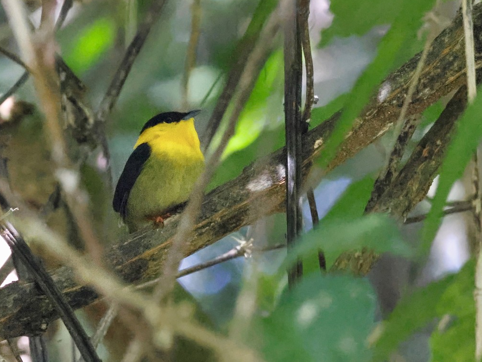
> Which has more distance from the camera: the thin twig located at x=293, y=121 or the green leaf located at x=350, y=238? Answer in JSON.
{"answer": "thin twig"}
